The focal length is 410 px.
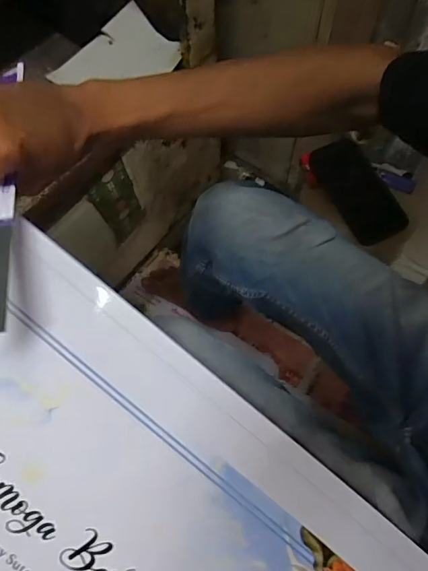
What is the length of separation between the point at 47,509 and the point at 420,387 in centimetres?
37.8

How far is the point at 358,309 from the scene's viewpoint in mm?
442

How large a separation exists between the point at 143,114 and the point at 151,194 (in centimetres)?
52.9

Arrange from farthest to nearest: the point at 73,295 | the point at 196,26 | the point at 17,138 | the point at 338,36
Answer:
the point at 338,36, the point at 196,26, the point at 73,295, the point at 17,138

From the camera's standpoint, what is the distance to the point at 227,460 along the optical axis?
13.13 inches

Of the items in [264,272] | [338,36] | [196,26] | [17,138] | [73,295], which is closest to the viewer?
[17,138]

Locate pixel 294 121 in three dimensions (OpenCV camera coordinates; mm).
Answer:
(69, -141, 356)

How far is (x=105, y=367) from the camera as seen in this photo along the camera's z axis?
0.334 meters

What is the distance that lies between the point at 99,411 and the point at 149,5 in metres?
0.720

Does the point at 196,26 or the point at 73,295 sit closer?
the point at 73,295

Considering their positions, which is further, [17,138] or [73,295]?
[73,295]

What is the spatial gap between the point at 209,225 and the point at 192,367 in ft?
0.565

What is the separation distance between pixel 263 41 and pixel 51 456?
914 mm

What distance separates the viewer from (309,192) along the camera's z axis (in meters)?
0.677

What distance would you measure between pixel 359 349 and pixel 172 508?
9.90 inches

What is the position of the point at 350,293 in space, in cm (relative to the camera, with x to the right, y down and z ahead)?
(14.4, 0.9, 43.8)

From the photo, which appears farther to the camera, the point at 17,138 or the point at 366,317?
the point at 366,317

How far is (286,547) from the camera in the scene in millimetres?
335

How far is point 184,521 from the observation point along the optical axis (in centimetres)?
33.5

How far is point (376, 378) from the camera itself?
454mm

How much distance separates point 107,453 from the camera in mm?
336

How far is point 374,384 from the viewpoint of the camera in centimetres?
45.5

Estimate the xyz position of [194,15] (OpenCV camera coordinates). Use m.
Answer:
(-0.033, -0.452, 0.693)
